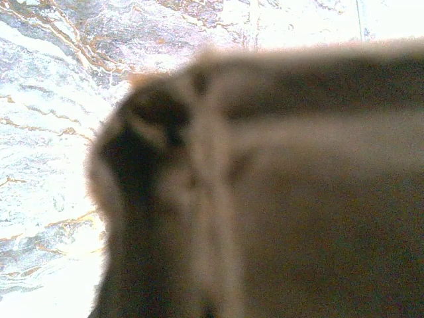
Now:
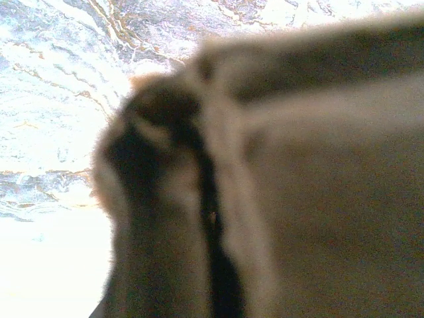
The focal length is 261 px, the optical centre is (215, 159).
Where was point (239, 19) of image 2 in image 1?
[203, 24]
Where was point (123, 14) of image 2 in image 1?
[91, 38]
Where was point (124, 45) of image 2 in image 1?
[99, 70]
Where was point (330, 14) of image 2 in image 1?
[277, 7]
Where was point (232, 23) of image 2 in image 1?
[198, 29]
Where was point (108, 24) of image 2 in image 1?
[78, 51]
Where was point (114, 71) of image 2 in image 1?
[94, 100]
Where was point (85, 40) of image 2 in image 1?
[56, 73]
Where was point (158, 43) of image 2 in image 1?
[132, 62]
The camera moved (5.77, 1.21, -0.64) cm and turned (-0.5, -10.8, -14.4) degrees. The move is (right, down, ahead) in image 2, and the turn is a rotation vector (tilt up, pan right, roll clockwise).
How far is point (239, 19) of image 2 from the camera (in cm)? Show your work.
Match in image 1: (203, 24)
Lens distortion: small
Without the rotation = (203, 24) rotated by (0.5, 10.8, 14.4) degrees = (287, 26)
Parallax in x = 287 - 239 = 48 px
Pixels from centre = 287 - 215 = 72 px
Depth = (focal length * move right - pixels from centre * move ahead) / parallax = (261 * 5.77 - 72 * (-0.64)) / 48 = (1505.97 - (-46.08)) / 48 = 1552.05 / 48 = 32.3 cm
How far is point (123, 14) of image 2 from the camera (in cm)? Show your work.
Match in image 1: (91, 38)
Lens distortion: small
Without the rotation = (91, 38) rotated by (0.5, 10.8, 14.4) degrees = (178, 22)
Parallax in x = 178 - 123 = 55 px
Pixels from centre = 178 - 215 = -37 px
Depth = (focal length * move right - pixels from centre * move ahead) / parallax = (261 * 5.77 - (-37) * (-0.64)) / 55 = (1505.97 - 23.68) / 55 = 1482.29 / 55 = 27.0 cm
